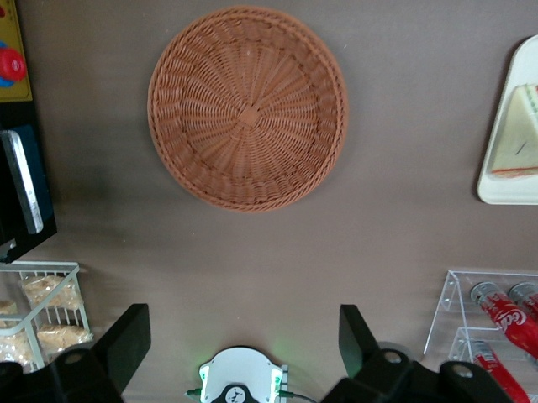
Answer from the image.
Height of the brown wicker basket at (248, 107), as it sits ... 2.3 inches
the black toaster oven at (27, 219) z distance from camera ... 18.5 inches
